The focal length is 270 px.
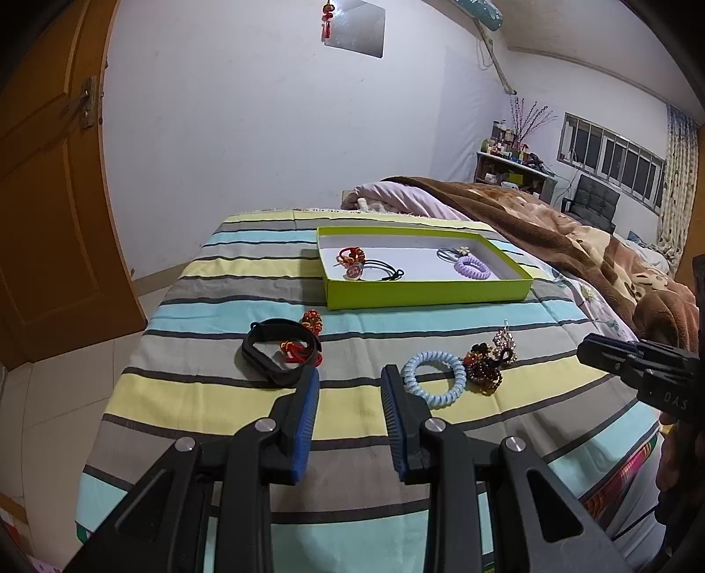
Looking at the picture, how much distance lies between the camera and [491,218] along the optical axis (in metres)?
0.71

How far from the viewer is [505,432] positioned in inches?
6.50

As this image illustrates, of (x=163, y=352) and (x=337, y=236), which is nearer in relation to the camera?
(x=163, y=352)

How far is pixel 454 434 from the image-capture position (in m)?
0.07

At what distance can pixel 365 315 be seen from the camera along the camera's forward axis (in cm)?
26.9

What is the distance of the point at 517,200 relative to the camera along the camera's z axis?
108.8cm

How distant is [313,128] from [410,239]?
113.4cm

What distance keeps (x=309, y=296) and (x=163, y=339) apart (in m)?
0.16

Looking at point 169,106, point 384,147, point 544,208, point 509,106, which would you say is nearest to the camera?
point 169,106

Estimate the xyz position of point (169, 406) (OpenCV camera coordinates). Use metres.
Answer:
(-0.134, 0.078, 0.161)

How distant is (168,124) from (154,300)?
2.617ft

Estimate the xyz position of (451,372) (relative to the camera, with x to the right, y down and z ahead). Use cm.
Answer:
(9.0, 6.0, 21.8)

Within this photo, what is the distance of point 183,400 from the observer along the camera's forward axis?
0.17 meters

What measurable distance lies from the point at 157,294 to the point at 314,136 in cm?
110.7

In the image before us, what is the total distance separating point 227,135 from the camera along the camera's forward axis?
959 mm

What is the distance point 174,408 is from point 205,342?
7.2cm

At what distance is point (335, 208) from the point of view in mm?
1525

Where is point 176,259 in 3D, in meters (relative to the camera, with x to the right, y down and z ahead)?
(-0.839, -0.211, 1.126)

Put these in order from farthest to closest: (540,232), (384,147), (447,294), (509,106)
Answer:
(509,106) → (384,147) → (540,232) → (447,294)

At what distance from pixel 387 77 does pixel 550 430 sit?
5.834 feet

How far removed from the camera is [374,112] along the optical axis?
50.84 inches

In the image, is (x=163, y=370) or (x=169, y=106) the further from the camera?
(x=169, y=106)

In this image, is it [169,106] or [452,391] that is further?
[169,106]
